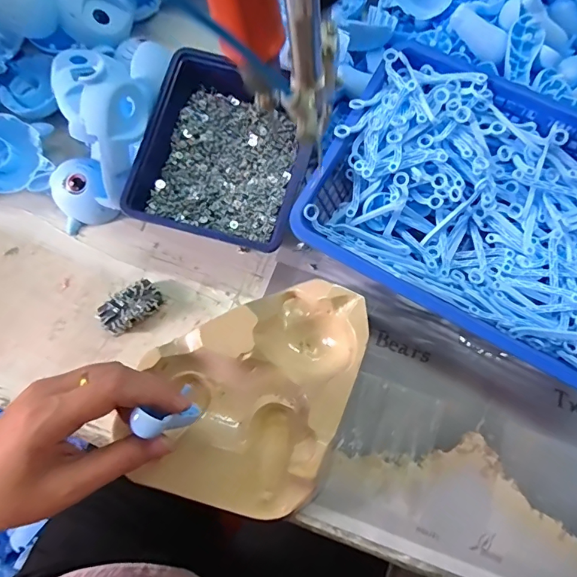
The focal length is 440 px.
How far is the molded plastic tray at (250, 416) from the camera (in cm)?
35.2
